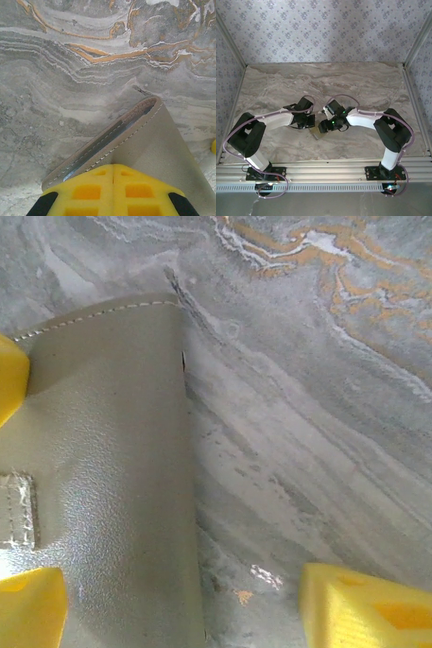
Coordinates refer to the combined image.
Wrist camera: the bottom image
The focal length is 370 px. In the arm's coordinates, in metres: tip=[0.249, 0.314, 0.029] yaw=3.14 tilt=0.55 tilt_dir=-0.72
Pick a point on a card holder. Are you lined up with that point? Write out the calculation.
Card holder: at (111, 433)
Spot straight below the gripper: (186, 578)
Gap right in the picture ≈ -0.018 m
Gap up in the picture ≈ 0.038 m
Picture right, in the arm's axes = (cos(yaw), sin(yaw)) = (cos(3.14), sin(3.14)) = (-1.000, 0.002)
Picture up, in the arm's axes = (-sin(yaw), cos(yaw)) = (-0.002, -1.000)
Move = gap right × picture right + gap up × picture up = -0.018 × (-1.000, 0.002) + 0.038 × (-0.002, -1.000) = (0.018, -0.038) m
Target = tip + move = (0.249, 0.314) + (0.018, -0.038) = (0.267, 0.276) m
Distance to move = √(0.018² + (-0.038)²) = 0.042 m
Lined up (within 0.02 m)? 0.042 ≥ 0.02, so no
